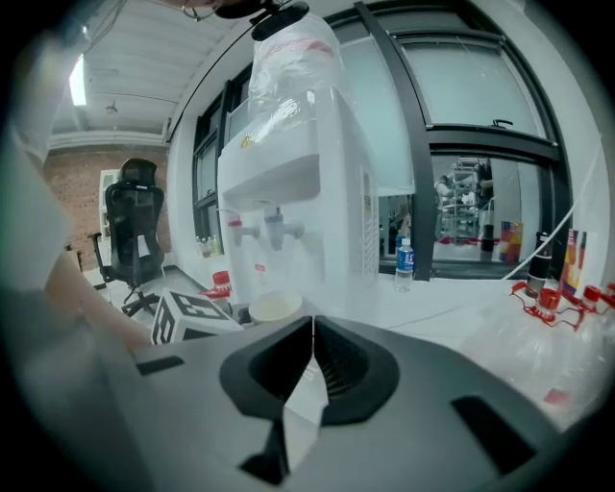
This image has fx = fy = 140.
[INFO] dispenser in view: Yes.
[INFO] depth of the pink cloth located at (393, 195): Not in the image.
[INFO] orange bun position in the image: Not in the image.
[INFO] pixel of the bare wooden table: Not found.
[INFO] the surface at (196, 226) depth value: 182.6 cm.
